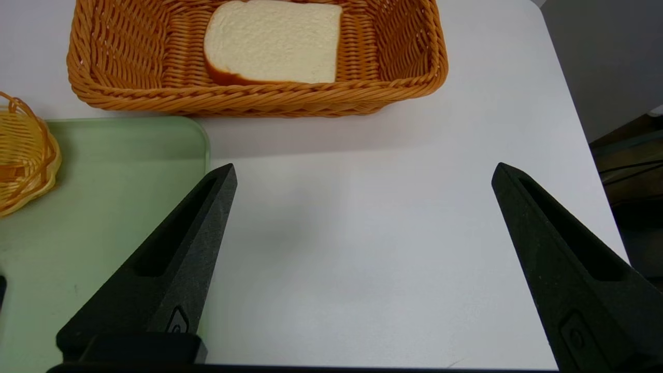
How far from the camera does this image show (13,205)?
259mm

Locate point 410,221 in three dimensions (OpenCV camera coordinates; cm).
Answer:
(7.3, 3.2, 32.3)

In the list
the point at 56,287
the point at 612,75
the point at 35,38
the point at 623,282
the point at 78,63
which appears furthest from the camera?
the point at 612,75

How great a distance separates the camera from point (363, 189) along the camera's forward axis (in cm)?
33.0

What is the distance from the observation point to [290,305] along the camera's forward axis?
0.947ft

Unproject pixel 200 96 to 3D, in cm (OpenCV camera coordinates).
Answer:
(-10.0, -6.9, 25.0)

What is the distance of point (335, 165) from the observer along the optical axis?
33.5 centimetres

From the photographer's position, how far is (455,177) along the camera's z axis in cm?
34.2

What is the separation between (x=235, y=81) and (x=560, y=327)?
0.310 meters

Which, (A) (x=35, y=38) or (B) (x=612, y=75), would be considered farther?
(B) (x=612, y=75)

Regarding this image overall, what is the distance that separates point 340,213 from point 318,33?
0.597ft

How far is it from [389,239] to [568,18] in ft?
1.614

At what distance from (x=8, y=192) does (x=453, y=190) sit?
1.304ft

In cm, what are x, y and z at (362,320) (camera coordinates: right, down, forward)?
(2.5, 11.4, 29.0)

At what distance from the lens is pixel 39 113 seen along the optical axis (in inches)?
12.73

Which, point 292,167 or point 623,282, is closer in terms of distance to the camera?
point 623,282

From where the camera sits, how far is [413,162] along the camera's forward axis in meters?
0.344

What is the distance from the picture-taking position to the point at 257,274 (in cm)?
29.5

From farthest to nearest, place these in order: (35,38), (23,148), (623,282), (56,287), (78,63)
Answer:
(35,38), (23,148), (56,287), (78,63), (623,282)

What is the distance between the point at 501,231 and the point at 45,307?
0.407 metres

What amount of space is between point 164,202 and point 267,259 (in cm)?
10.9

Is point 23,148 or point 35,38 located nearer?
point 23,148

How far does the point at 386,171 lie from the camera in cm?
33.8
